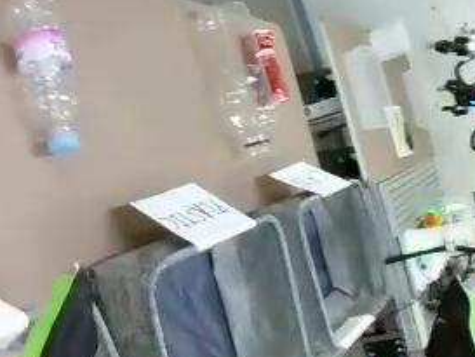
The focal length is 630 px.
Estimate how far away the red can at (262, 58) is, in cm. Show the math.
True size ≈ 12.9 cm
Edge pixels: (255, 30), (273, 102)
Size in pixels = √((273 − 255)² + (102 − 30)²) = 74 px
Depth = focal length × true size / size in pixels = 630 × 12.9 / 74 = 109.8 cm
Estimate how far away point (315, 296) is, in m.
0.842
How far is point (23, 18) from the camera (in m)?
0.610
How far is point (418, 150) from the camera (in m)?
2.585
